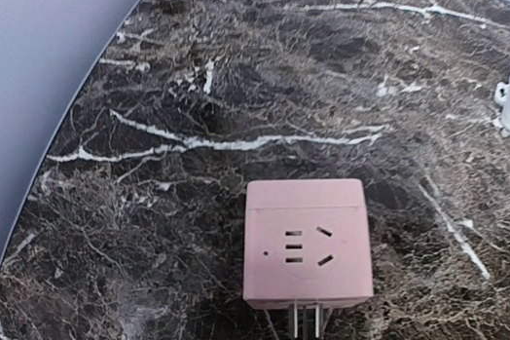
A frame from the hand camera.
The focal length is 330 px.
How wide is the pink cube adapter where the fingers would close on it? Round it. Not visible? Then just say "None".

About 6 cm

